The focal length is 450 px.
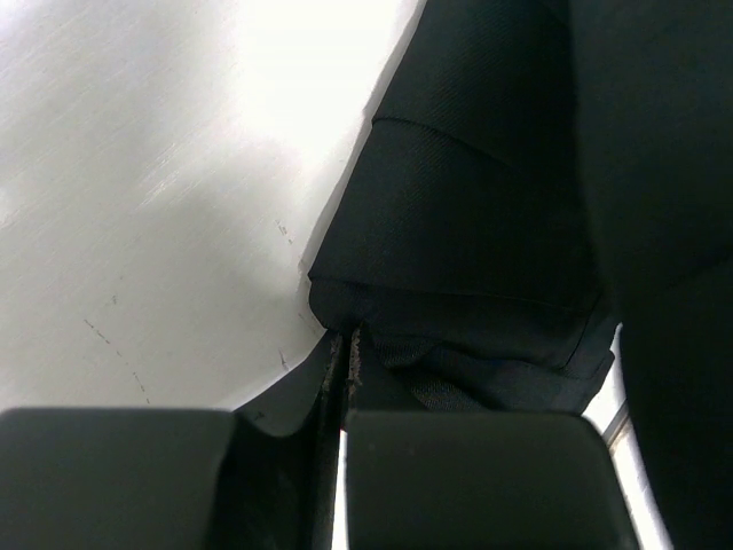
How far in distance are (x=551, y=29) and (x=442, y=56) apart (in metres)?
0.04

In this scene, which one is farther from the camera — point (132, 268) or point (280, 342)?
point (280, 342)

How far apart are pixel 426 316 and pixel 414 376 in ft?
0.08

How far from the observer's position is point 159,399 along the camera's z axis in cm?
12.4

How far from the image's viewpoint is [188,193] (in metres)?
0.11

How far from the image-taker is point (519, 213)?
16.3 cm

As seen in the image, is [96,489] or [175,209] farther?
[175,209]

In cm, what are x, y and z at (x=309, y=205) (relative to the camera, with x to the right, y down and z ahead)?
(-1.7, -2.2, 13.4)

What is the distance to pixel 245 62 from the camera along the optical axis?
11.1 cm

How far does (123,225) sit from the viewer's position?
0.11m

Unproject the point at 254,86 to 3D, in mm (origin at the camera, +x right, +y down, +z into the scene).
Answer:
(-29, -49, 115)

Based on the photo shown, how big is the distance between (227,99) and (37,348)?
0.244 feet

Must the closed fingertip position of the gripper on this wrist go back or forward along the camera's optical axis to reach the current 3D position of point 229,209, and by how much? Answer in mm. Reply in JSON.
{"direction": "back", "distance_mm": 29}

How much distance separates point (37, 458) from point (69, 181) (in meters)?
0.09

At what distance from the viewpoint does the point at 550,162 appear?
161 millimetres

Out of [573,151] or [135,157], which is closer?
[135,157]

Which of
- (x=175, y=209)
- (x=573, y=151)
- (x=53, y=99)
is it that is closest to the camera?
(x=53, y=99)

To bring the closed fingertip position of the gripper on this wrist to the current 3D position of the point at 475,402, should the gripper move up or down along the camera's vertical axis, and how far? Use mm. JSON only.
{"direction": "down", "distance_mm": 32}

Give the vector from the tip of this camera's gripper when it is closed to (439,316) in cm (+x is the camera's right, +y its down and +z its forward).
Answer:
(3.1, -0.4, 0.6)

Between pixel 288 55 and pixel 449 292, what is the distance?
0.09 metres

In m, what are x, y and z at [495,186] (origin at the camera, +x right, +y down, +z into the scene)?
(0.044, -0.032, 0.155)

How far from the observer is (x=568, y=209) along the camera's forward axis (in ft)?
0.57

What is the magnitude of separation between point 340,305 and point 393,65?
0.247ft

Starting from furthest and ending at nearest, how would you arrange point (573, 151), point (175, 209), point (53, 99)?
point (573, 151), point (175, 209), point (53, 99)

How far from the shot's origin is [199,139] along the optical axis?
0.11m

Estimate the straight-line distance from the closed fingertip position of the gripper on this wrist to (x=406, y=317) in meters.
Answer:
0.02

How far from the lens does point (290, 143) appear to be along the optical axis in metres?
0.12
